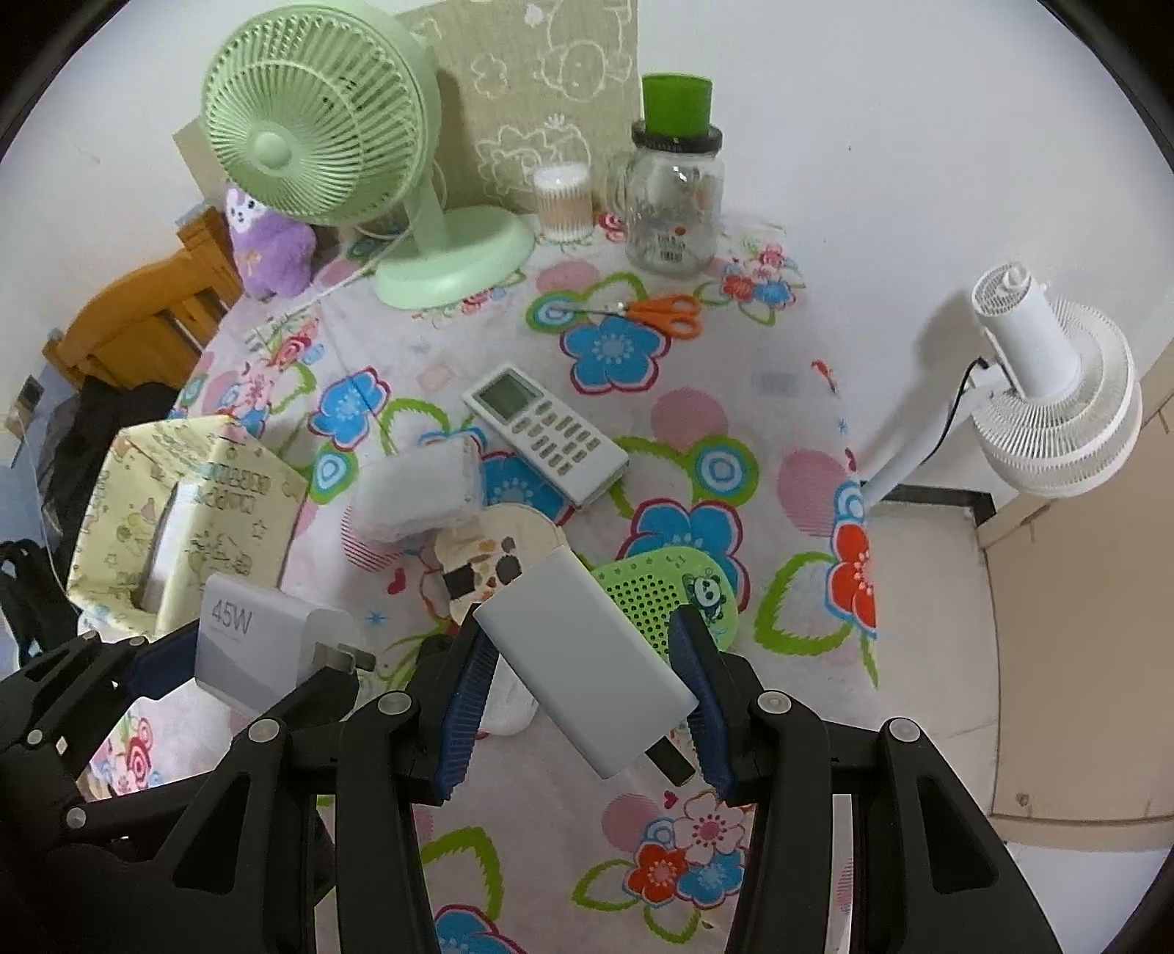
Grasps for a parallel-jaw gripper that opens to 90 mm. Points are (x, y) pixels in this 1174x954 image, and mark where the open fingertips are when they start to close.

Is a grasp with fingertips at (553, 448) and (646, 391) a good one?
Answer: No

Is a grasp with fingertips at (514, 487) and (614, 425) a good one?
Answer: Yes

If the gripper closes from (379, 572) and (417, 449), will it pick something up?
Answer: Yes

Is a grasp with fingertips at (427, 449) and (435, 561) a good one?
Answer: Yes

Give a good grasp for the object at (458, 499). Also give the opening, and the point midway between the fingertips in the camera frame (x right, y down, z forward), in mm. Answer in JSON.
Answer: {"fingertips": [[460, 562], [479, 434]], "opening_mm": 89, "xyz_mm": [-71, -5, 277]}

